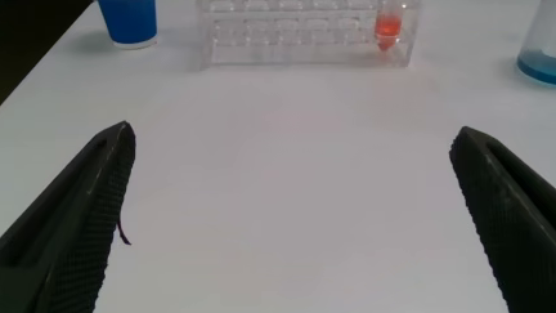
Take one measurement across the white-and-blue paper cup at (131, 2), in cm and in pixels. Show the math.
Real size ≈ 6.4 cm
Endpoints: (99, 4), (155, 2)
Size in pixels = √((155 − 99)² + (4 − 2)²) = 56 px
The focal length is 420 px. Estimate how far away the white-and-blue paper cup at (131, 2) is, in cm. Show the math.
Depth = focal length × real size / size in pixels = 420 × 6.4 / 56 = 48.0 cm
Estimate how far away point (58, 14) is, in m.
2.627
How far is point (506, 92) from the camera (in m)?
0.426
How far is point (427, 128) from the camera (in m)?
0.381
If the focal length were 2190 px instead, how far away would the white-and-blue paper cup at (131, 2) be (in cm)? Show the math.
Depth = focal length × real size / size in pixels = 2190 × 6.4 / 56 = 250.3 cm
